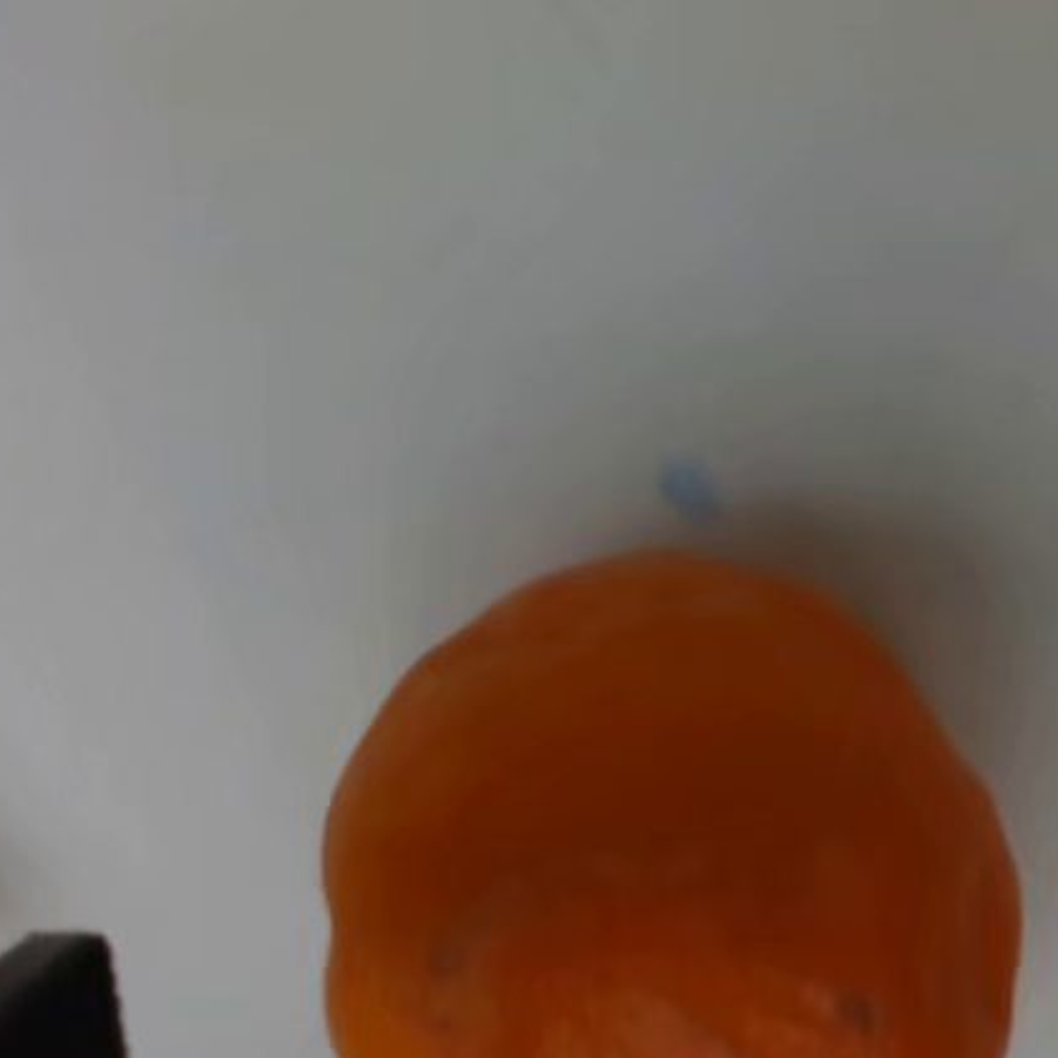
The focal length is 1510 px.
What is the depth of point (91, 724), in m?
0.210
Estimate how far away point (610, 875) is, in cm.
14.3
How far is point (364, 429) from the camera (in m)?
0.196
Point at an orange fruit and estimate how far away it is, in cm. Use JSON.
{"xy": [666, 855], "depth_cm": 14.3}
